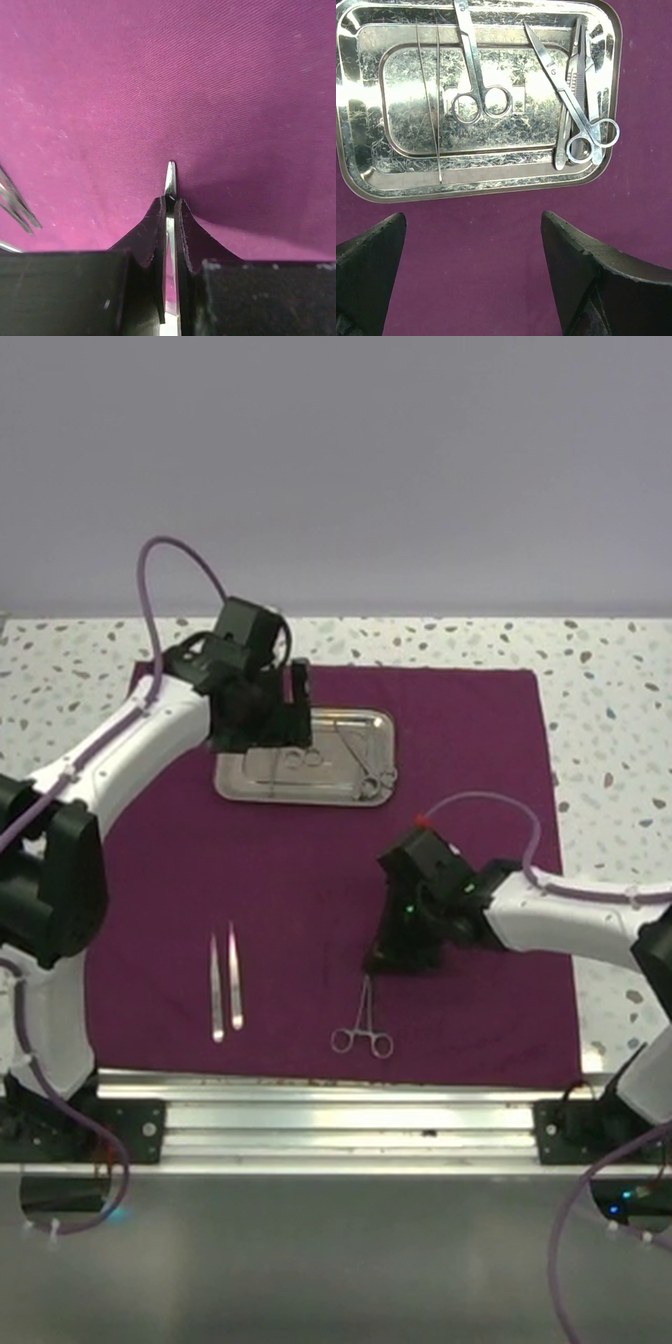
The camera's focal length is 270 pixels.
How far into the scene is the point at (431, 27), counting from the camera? 0.212 meters
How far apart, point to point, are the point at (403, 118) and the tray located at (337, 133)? 0.054 meters
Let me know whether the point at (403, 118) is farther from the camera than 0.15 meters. yes
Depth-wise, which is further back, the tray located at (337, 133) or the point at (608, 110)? the point at (608, 110)
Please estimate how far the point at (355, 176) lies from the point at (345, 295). 0.167 meters
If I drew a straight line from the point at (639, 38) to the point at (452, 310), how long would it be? 0.325 meters
